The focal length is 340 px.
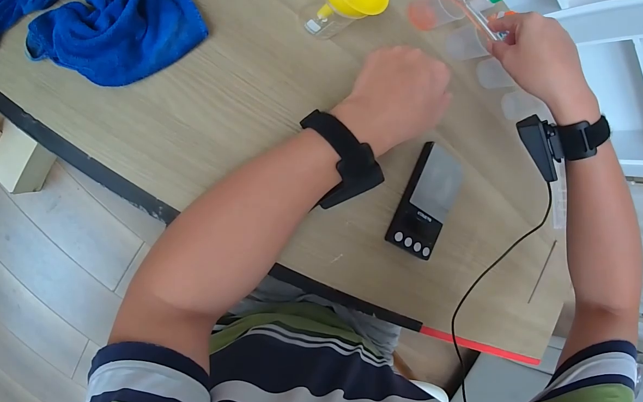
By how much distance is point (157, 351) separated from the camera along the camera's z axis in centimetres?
19.1

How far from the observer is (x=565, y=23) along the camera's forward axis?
0.85 m

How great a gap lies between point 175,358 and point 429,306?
1.167ft

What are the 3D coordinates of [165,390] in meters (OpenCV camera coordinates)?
(-0.104, 0.119, 0.172)

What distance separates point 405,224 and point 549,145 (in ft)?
0.63

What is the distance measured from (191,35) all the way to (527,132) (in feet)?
1.13

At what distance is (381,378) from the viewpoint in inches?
13.28

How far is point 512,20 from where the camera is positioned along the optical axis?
0.913ft

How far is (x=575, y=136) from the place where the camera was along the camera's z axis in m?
0.24

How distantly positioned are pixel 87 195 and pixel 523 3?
68.69 inches

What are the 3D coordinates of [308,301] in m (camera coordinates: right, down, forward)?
(-0.020, 0.145, 0.472)

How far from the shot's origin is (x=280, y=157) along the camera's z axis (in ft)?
0.87

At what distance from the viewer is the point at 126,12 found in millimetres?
216

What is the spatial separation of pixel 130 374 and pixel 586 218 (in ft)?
1.34

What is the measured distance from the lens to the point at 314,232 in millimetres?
351

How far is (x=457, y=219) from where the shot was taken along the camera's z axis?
448 mm

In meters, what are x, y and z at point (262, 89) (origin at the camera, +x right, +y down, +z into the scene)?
(-0.062, -0.112, 0.323)
